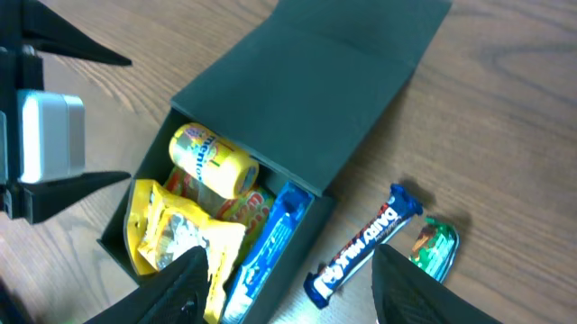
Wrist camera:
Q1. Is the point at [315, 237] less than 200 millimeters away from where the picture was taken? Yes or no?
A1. no

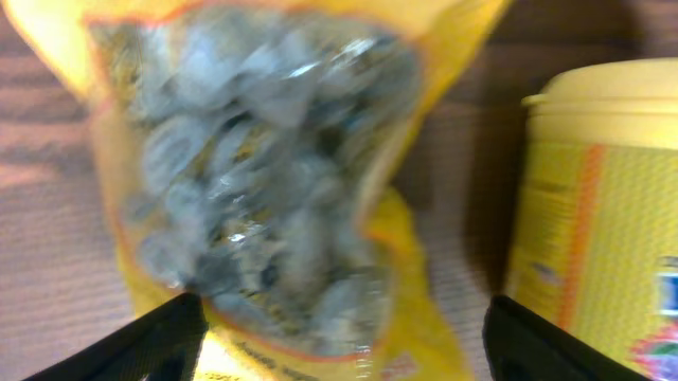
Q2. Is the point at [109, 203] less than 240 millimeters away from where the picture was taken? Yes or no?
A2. yes

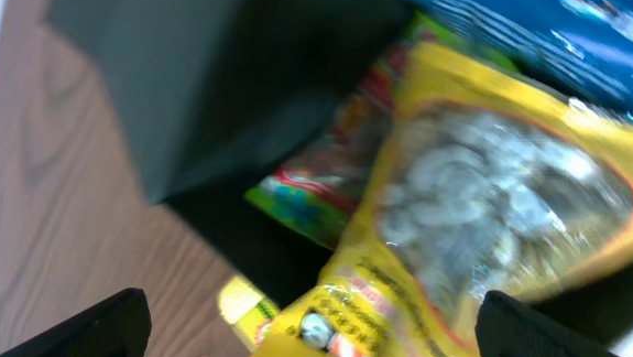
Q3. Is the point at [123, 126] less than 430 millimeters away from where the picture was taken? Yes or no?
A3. yes

